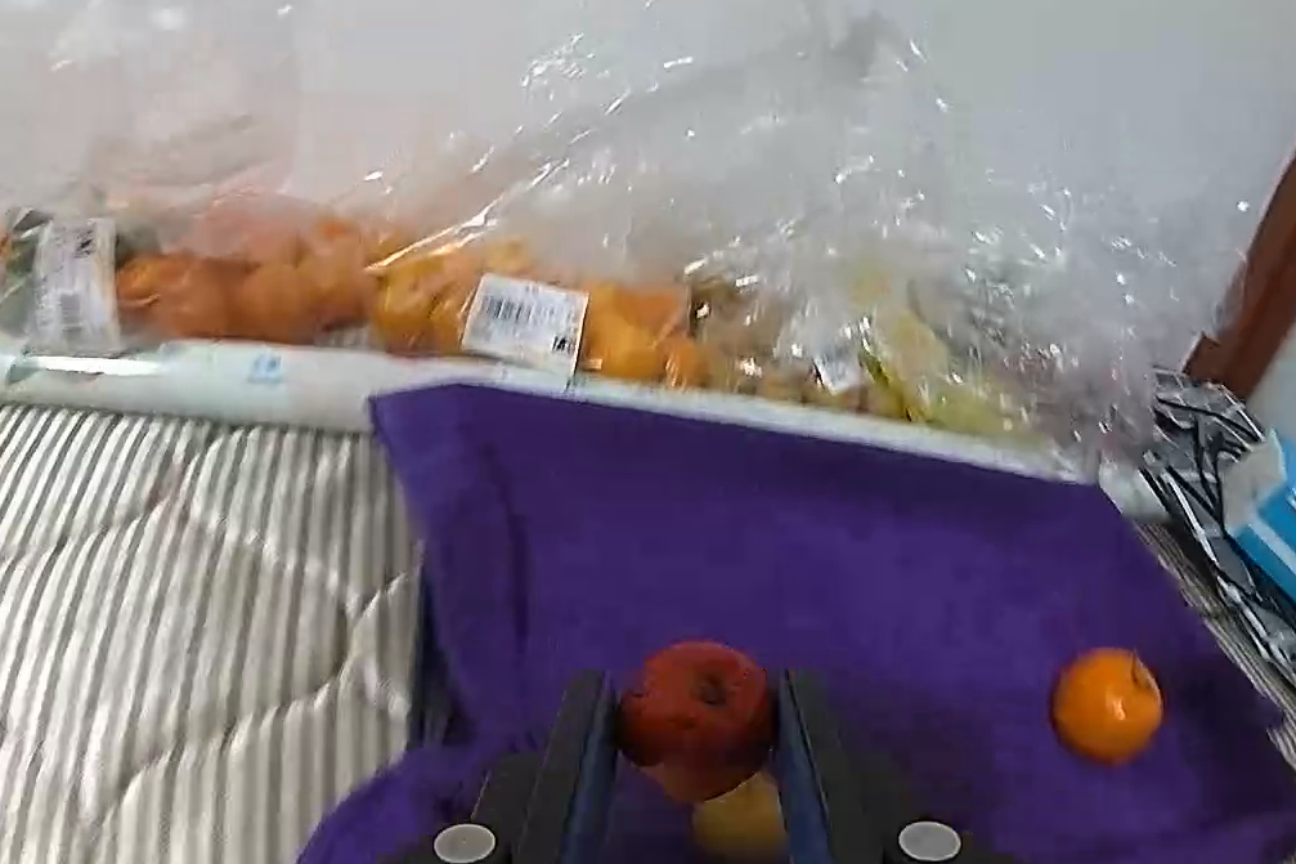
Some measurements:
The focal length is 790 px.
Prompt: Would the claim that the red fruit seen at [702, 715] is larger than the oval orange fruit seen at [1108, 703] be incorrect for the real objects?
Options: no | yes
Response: yes

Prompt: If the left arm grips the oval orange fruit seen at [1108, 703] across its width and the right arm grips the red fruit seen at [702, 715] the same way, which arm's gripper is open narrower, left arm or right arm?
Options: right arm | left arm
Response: right arm

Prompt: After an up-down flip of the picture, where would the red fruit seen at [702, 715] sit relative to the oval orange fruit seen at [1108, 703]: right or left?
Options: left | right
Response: left

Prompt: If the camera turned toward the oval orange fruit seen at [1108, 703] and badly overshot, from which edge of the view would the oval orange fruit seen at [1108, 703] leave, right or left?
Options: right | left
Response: left

